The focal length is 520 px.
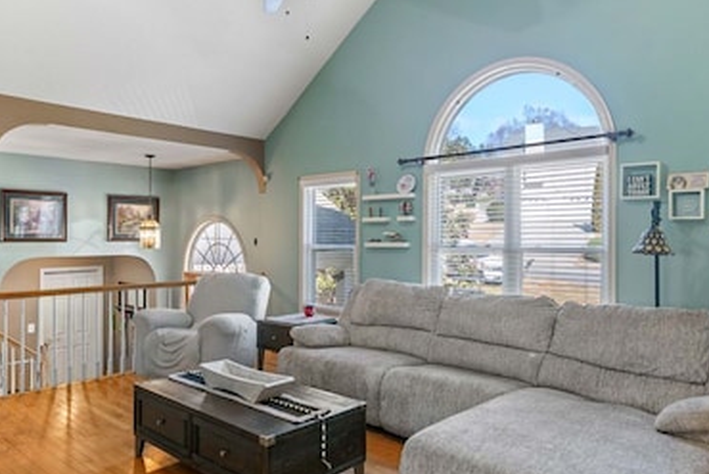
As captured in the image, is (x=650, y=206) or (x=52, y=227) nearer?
(x=650, y=206)

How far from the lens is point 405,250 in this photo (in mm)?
4846

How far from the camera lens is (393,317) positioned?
13.4 ft

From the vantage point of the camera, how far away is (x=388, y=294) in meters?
4.19

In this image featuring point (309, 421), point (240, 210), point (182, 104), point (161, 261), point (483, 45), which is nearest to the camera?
point (309, 421)

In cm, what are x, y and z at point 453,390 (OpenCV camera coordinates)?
(61, 93, 320)

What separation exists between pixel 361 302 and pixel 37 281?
19.1 ft

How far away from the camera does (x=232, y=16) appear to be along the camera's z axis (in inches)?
175

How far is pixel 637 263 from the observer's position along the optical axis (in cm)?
350

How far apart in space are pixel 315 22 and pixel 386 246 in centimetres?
226

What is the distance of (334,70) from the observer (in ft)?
18.0

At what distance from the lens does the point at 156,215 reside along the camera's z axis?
8343 mm

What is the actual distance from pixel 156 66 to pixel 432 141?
101 inches

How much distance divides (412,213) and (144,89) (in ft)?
9.10

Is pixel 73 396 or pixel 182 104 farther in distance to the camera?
pixel 182 104

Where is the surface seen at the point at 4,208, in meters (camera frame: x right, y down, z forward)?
(-4.52, -0.39, 6.83)

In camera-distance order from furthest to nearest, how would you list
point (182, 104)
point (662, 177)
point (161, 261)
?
point (161, 261) → point (182, 104) → point (662, 177)

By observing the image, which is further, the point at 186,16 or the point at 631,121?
the point at 186,16

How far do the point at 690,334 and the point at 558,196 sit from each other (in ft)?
4.71

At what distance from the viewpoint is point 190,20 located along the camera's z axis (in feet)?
14.2

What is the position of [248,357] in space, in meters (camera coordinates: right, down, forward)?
(-0.97, 1.11, 4.87)

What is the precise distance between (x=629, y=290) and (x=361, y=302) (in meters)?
2.00

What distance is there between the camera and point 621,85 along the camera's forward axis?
3.51m
